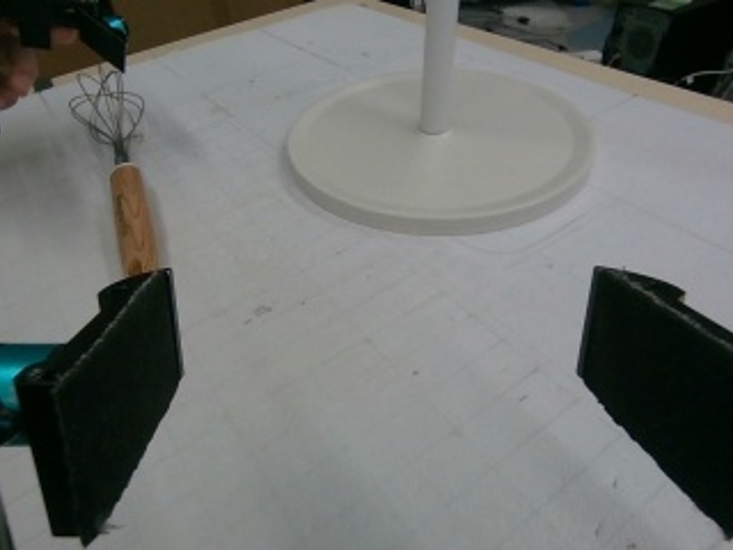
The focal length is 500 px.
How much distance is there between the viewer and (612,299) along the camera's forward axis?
0.094m

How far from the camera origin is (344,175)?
1.041ft

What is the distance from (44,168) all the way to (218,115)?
0.144m

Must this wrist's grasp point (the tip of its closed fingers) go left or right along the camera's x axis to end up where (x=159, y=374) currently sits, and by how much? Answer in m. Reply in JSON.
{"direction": "left", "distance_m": 0.037}

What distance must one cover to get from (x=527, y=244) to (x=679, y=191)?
4.15 inches

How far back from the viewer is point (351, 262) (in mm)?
272

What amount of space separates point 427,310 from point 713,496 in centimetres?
17.2

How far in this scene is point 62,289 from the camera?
10.52 inches

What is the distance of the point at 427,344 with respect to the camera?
229 millimetres

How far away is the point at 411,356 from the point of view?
0.225 m

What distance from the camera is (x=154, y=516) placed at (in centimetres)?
17.6

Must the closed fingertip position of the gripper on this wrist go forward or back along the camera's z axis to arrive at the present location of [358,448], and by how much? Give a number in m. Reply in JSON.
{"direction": "forward", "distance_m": 0.081}

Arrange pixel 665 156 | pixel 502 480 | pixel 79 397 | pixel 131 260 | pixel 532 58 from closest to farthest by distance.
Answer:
pixel 79 397 < pixel 502 480 < pixel 131 260 < pixel 665 156 < pixel 532 58

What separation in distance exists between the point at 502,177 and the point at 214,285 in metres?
0.180

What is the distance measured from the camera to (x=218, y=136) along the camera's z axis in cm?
39.0

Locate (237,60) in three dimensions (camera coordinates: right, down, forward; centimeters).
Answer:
(-13.4, -22.2, 50.5)

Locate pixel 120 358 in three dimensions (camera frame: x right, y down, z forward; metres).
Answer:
(-0.038, 0.013, 0.074)

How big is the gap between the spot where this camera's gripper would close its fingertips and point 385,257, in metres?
0.163

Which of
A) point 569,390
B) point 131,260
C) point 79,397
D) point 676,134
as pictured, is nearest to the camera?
point 79,397

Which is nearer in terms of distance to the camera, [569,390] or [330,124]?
[569,390]

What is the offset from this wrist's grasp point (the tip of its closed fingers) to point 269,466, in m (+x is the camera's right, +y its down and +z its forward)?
(-0.037, 0.067, 0.076)

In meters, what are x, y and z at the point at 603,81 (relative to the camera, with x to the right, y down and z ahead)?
(0.193, -0.159, 0.422)

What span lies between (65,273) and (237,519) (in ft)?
0.614

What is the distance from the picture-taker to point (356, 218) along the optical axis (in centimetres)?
29.7

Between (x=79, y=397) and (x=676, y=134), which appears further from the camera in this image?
(x=676, y=134)

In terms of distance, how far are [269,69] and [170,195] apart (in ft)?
0.703

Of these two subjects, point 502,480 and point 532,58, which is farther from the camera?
point 532,58
